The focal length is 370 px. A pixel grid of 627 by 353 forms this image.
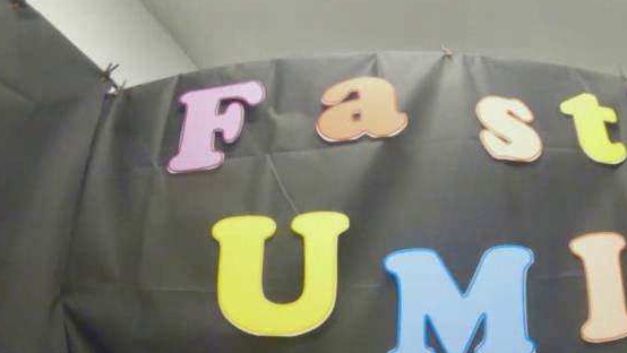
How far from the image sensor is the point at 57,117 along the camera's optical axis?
1.038 m

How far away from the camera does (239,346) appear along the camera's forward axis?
0.758 m

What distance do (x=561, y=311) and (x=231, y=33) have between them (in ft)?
9.592

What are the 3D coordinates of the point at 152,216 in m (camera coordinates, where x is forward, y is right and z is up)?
(0.973, -0.467, -0.111)

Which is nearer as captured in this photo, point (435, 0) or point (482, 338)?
point (482, 338)

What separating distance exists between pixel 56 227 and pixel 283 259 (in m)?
0.745

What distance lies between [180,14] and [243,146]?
87.83 inches

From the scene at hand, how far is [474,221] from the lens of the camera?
821mm

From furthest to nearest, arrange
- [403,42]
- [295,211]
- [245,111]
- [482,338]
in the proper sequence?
[403,42]
[245,111]
[295,211]
[482,338]

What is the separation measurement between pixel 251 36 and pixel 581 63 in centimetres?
252.9

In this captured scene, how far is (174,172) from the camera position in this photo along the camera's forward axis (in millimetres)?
1047

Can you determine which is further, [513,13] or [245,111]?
[513,13]

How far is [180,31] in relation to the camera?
8.820 feet

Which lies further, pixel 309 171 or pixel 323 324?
pixel 309 171

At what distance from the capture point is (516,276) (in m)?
0.726

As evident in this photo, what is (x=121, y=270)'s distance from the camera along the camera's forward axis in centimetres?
89.5

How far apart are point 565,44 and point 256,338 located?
282.0 cm

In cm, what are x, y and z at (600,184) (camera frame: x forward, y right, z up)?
(80.9, 81.5, 3.2)

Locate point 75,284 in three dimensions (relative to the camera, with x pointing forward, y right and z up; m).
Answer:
(0.888, -0.737, -0.322)

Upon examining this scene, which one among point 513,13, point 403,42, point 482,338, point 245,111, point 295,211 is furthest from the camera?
point 403,42

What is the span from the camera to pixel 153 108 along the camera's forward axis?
1.217 meters

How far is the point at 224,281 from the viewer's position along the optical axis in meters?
0.836

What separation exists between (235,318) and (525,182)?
33.31 inches
